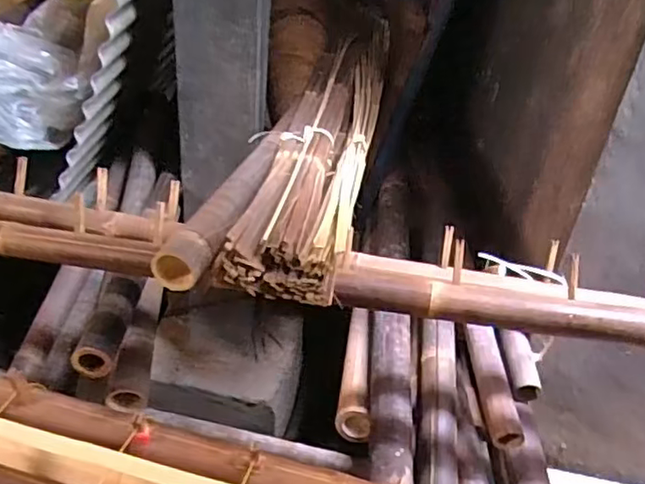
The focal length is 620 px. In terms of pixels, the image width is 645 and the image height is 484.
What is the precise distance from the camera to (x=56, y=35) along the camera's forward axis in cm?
162.8

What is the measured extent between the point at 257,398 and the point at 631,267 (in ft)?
4.097

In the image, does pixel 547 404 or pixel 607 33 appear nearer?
pixel 607 33

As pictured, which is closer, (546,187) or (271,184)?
(271,184)

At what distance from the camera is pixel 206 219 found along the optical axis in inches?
41.26

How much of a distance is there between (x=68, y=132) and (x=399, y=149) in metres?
0.957

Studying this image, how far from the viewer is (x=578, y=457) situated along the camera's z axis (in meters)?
1.542

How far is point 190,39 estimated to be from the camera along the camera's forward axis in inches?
58.43

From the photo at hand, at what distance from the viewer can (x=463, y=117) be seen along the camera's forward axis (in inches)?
68.68

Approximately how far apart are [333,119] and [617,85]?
22.75 inches

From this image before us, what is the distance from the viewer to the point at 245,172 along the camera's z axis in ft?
3.922

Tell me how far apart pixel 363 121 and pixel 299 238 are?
64.0 centimetres

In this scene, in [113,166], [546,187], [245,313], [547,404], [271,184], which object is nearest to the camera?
[271,184]

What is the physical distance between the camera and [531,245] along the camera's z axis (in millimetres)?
1395

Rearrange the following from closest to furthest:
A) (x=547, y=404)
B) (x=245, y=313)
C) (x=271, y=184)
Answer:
(x=271, y=184) → (x=547, y=404) → (x=245, y=313)

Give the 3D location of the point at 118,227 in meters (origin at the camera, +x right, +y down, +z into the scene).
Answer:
(-0.397, -0.029, 1.204)

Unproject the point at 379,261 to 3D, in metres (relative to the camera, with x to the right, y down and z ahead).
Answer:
(0.101, 0.035, 1.096)

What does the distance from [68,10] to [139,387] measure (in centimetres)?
105.5

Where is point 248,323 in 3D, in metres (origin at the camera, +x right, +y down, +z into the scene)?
(-0.243, 0.268, 2.027)

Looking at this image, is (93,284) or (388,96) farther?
(388,96)

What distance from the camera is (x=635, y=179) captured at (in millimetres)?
1125

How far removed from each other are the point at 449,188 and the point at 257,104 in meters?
0.607

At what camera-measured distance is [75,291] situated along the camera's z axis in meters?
1.535
